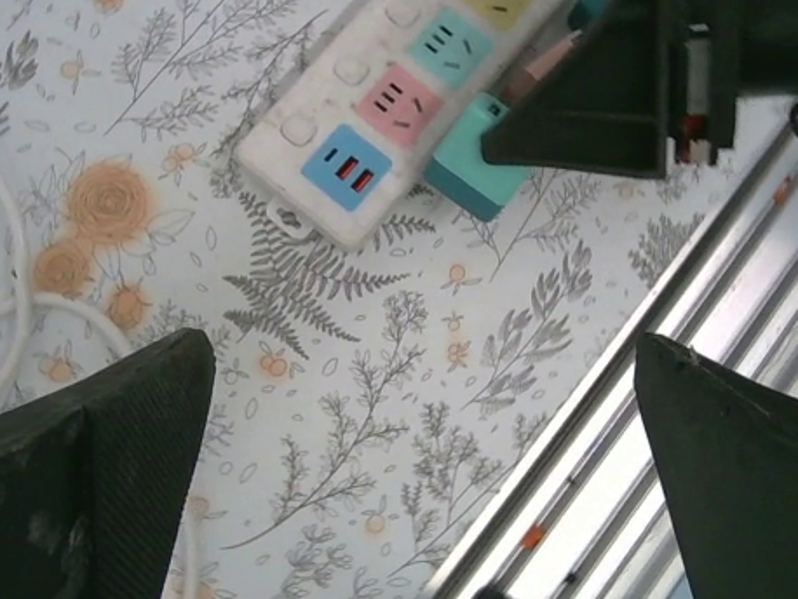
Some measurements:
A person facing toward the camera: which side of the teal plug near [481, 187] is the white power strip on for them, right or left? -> right
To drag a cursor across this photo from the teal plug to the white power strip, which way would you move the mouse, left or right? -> left
